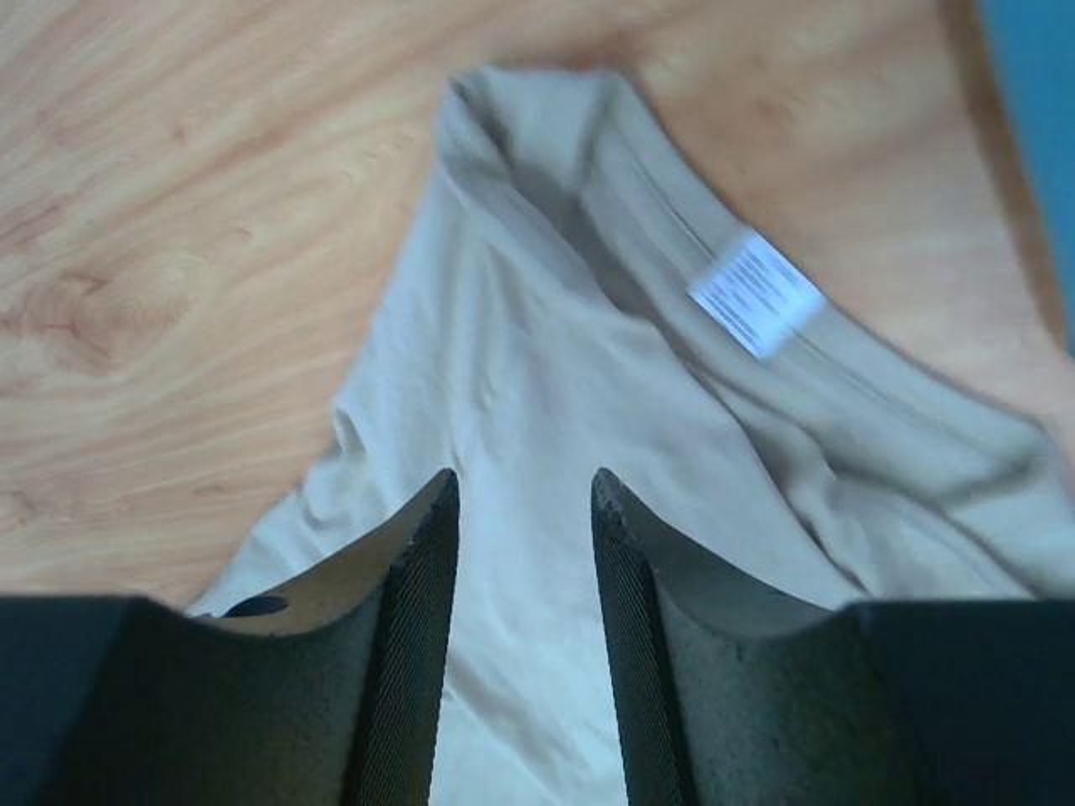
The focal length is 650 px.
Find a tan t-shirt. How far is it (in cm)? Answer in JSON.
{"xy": [543, 351], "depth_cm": 25.1}
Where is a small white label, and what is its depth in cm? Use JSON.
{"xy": [751, 289], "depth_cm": 21.0}
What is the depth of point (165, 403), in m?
0.35
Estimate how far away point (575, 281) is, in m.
0.24
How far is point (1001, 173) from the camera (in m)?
0.18
